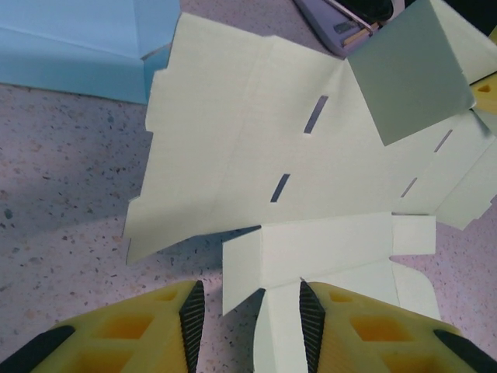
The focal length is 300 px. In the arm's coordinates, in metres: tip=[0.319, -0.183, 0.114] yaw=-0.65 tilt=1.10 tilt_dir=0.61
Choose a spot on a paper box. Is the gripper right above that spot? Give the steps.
Paper box: at (102, 48)
Where the gripper would land: (158, 327)
Offset right in the picture ~ -0.076 m
Offset up in the picture ~ 0.184 m
Picture right, in the arm's axes = (cos(yaw), sin(yaw)) = (cos(-0.65), sin(-0.65)) = (0.796, -0.605)
Picture up, in the arm's axes = (-sin(yaw), cos(yaw)) = (0.605, 0.796)
Move = offset right * picture right + offset up * picture up = -0.076 * (0.796, -0.605) + 0.184 * (0.605, 0.796) = (0.051, 0.192) m
Goal = tip + move = (0.319, -0.183) + (0.051, 0.192) = (0.370, 0.009) m
Length of the move = sqrt(0.051**2 + 0.192**2) = 0.199 m
Lined up (within 0.02 m)? 0.199 >= 0.02, so no
